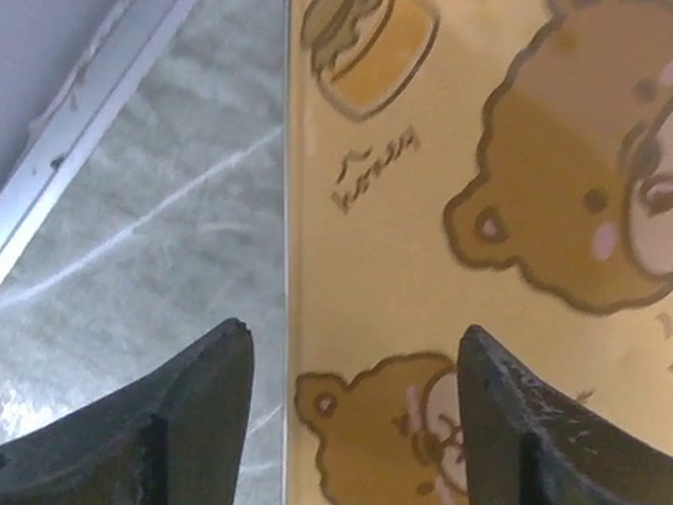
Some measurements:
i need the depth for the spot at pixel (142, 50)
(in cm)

22.8 cm

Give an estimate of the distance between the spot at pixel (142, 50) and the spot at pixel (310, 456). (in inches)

5.3 in

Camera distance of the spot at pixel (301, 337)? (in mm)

176 mm

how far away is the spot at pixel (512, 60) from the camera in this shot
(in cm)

16.4 cm

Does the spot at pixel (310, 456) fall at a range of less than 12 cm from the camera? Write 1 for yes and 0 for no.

0

